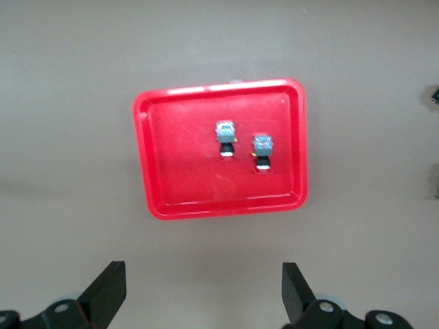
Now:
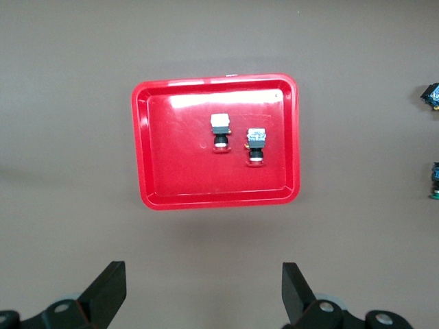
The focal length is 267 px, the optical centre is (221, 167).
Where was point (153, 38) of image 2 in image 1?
[152, 43]
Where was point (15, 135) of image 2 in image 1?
[14, 149]
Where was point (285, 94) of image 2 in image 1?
[292, 100]
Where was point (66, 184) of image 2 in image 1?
[71, 196]
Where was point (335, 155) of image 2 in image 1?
[343, 160]
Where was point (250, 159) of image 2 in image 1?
[257, 167]
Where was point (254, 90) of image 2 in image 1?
[259, 96]
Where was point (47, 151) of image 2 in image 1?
[49, 164]
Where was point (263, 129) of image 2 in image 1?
[269, 137]
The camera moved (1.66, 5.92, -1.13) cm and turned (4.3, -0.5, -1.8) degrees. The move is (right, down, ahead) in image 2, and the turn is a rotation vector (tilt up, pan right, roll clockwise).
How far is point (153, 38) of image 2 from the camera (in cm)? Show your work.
Match in image 1: (152, 43)
Lens distortion: small
With the camera's turn undone = (152, 43) rotated by (-4.3, 0.5, 1.8) degrees = (160, 65)
Disparity in y = 65 - 38 = 27 px
Pixels from centre = 65 - 167 = -102 px
Depth = (focal length * move down - pixels from centre * move ahead) / disparity = (267 * 5.92 - (-102) * (-1.13)) / 27 = (1580.64 - 115.26) / 27 = 1465.38 / 27 = 54.3 cm
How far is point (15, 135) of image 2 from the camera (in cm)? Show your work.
Match in image 1: (14, 149)
Lens distortion: small
With the camera's turn undone = (14, 149) rotated by (-4.3, 0.5, 1.8) degrees = (19, 163)
Disparity in y = 163 - 135 = 28 px
Pixels from centre = 163 - 167 = -4 px
Depth = (focal length * move down - pixels from centre * move ahead) / disparity = (267 * 5.92 - (-4) * (-1.13)) / 28 = (1580.64 - 4.52) / 28 = 1576.12 / 28 = 56.3 cm
